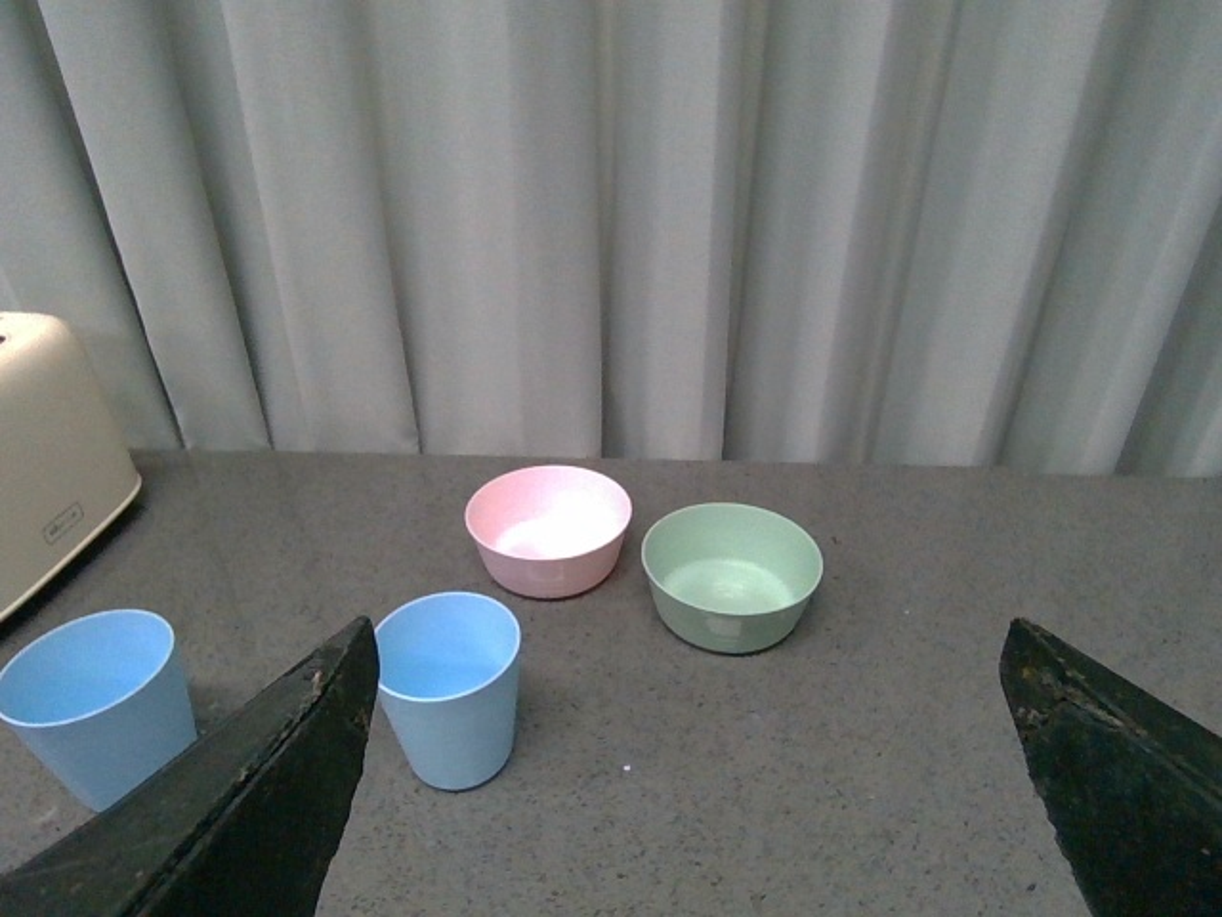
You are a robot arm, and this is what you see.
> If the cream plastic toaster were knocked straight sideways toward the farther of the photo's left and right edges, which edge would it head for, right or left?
right
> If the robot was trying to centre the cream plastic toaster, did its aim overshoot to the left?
no
